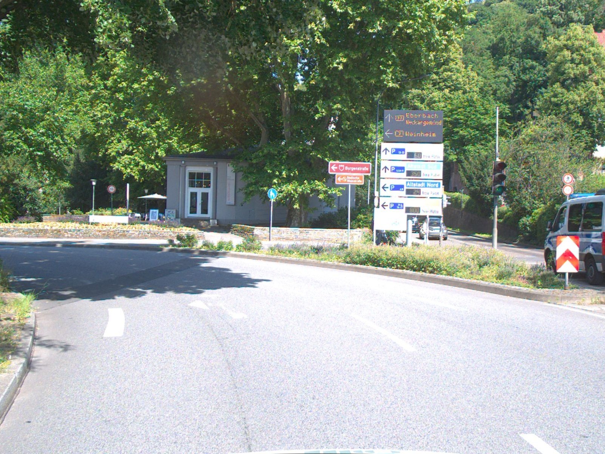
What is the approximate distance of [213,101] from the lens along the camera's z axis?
47378 millimetres

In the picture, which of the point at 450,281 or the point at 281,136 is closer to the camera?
the point at 450,281

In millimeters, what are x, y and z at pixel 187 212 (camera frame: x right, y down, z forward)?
(-9072, -1135, 48453)

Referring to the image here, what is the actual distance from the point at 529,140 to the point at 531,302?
35.3 metres

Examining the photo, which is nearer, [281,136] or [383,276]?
[383,276]

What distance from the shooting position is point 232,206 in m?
48.2

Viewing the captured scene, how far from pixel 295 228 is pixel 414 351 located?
29.4 metres

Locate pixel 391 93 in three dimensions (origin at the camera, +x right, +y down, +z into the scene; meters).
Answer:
(6.91, -9.83, 47.04)

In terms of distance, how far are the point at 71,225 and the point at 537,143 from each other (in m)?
31.5

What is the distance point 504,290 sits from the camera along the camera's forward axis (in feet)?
44.8

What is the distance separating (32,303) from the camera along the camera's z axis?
1033 cm

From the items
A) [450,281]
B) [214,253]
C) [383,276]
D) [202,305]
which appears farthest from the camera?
[214,253]

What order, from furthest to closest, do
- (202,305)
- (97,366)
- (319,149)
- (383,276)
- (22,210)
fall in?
(22,210), (319,149), (383,276), (202,305), (97,366)

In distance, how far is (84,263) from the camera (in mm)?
21360

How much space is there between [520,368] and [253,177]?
3570 cm

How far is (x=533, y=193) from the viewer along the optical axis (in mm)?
43886

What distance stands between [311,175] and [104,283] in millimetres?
26512

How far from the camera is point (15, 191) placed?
42217mm

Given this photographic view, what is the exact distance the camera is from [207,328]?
29.2ft

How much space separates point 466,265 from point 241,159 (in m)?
28.6

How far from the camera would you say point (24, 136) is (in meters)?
44.8

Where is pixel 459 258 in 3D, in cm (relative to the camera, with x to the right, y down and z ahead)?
(442, 84, 1708)

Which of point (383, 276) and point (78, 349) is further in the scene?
point (383, 276)
